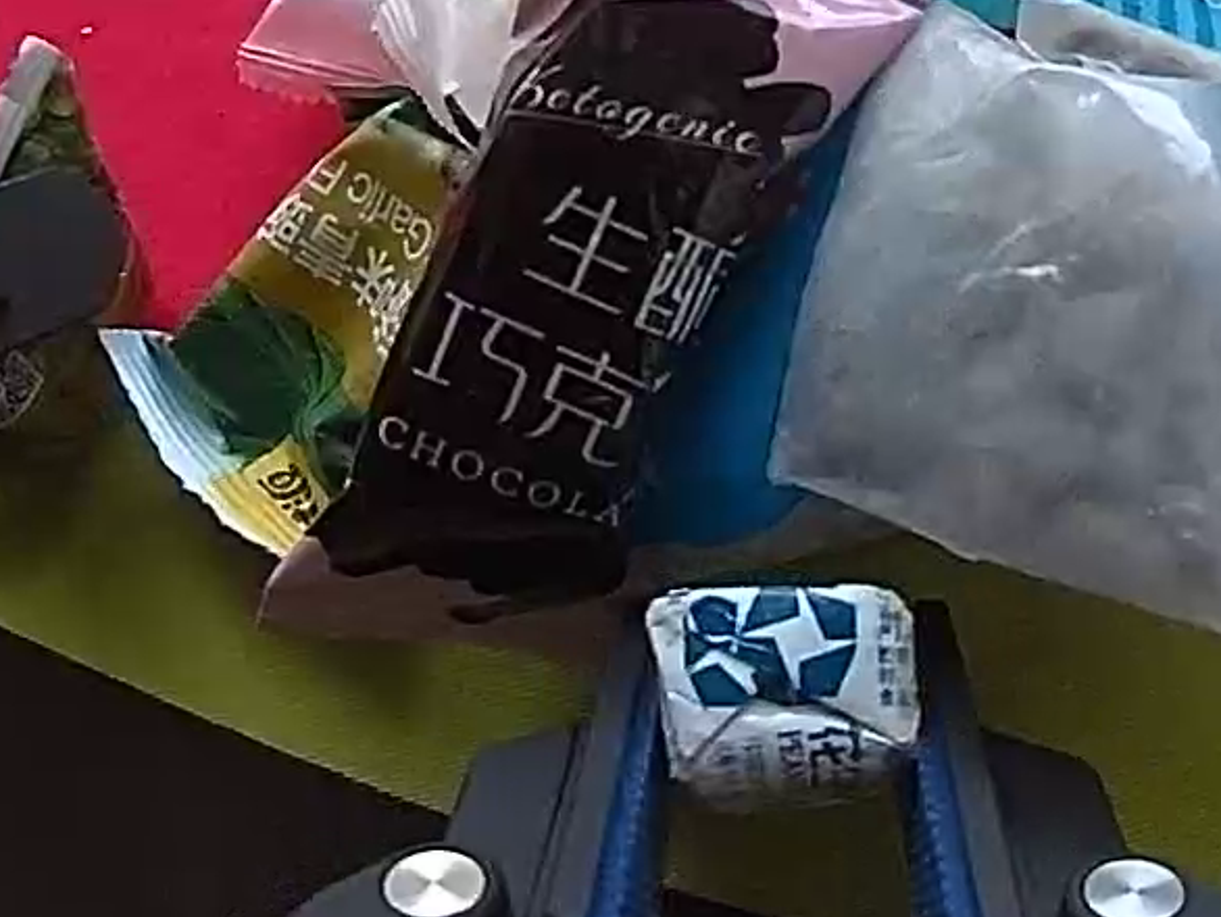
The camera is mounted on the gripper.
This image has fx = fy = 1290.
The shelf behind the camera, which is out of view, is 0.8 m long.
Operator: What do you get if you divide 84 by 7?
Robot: Dividing 84 by 7 gives 12.
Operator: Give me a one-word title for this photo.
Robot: Snacks
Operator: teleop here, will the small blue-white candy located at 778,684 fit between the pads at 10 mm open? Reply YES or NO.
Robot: NO
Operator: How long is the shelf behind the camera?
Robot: 0.8 m
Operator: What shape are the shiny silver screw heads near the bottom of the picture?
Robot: Round, like discs
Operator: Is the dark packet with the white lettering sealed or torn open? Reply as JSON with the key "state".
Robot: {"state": "sealed"}
